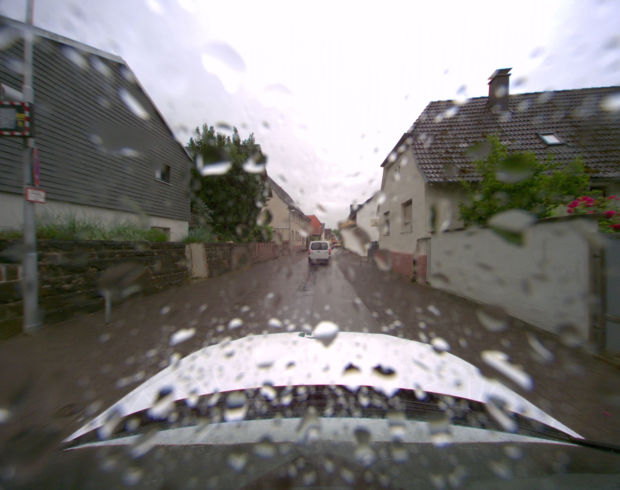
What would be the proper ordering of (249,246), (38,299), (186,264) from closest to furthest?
(38,299) < (186,264) < (249,246)

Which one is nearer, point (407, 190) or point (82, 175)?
point (82, 175)

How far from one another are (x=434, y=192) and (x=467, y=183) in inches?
43.0

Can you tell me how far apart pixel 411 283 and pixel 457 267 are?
227 centimetres

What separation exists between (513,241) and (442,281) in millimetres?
2934

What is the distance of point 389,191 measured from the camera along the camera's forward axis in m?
13.2

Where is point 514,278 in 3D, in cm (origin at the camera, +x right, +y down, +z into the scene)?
(381, 66, 441)

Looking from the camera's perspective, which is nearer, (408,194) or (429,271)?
(429,271)

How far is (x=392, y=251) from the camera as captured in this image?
1193 cm

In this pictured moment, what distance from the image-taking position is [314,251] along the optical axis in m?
17.3

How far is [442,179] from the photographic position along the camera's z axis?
782cm

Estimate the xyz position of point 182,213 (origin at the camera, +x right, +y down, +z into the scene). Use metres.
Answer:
(-5.64, -1.28, 9.94)

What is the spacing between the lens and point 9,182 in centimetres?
453

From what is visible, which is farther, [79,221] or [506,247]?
[79,221]

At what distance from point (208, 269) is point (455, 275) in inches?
346

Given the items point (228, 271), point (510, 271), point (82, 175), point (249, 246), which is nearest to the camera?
point (510, 271)

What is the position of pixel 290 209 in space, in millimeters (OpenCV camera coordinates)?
(-3520, -4965, 34111)

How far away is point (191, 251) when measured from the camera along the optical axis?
9.48 m

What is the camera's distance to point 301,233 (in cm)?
4372

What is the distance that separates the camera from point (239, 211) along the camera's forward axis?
12801mm

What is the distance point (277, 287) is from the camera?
8.18 m

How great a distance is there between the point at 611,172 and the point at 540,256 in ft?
22.6

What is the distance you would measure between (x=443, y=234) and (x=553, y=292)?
3.51 meters
